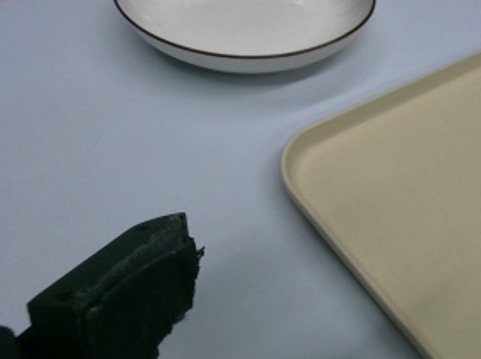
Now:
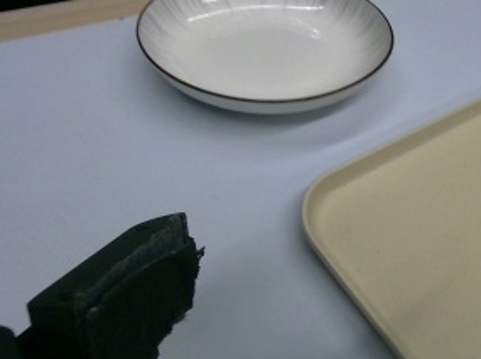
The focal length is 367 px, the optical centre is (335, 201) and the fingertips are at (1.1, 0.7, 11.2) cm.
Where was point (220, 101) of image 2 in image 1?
[200, 59]
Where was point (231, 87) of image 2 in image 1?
[211, 43]
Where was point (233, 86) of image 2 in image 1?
[213, 43]
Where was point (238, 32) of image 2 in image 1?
out of view
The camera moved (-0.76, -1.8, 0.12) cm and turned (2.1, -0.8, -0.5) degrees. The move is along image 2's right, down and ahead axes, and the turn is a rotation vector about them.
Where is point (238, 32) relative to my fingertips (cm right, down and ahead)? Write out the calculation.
Match in image 1: out of view, so can't triangulate
Estimated depth ~ 30.0 cm
Right of the camera = (x - centre x) * depth / focal length = (238 - 335) * 30.0 / 367 = -7.9 cm
Down from the camera = (y - centre y) * depth / focal length = (32 - 201) * 30.0 / 367 = -13.8 cm
From the fingertips = (right, down, depth) - fingertips = (-7.9, -13.8, 30.0) - (1.1, 0.7, 11.2) = (-9.0, -14.5, 18.8) cm
Between the fingers? no
